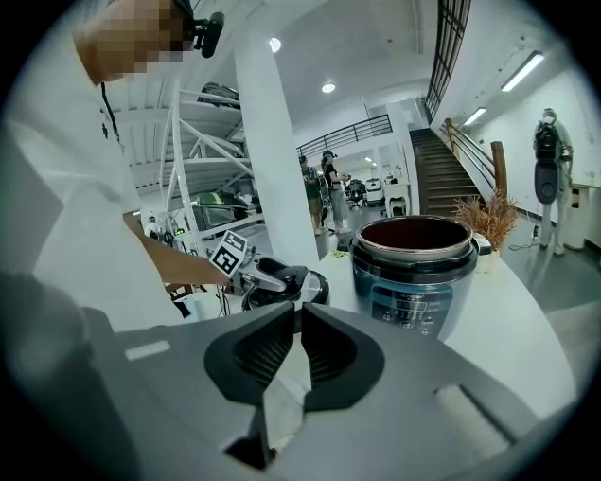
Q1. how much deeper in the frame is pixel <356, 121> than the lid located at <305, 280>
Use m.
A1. ~4.456 m

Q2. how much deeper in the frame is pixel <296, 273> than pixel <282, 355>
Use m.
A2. ~0.276 m

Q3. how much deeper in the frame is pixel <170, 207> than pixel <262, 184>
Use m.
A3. ~0.564 m

